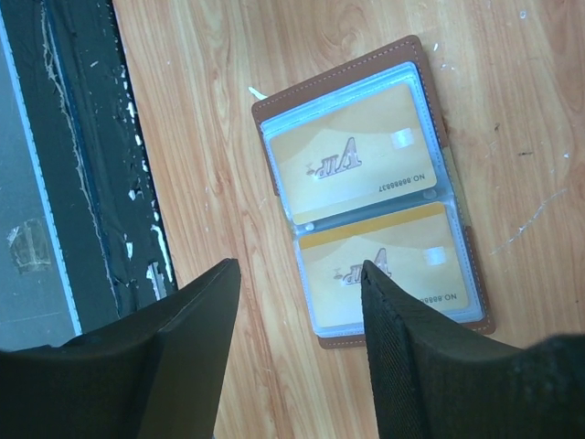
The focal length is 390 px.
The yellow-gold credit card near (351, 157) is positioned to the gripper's right.
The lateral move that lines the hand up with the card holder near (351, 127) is 27 millimeters right.
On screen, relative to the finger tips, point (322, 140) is higher.
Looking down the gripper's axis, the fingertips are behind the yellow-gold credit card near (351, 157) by 80 millimeters.
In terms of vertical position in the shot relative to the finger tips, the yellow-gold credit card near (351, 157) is further up.
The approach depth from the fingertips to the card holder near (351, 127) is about 91 millimeters.
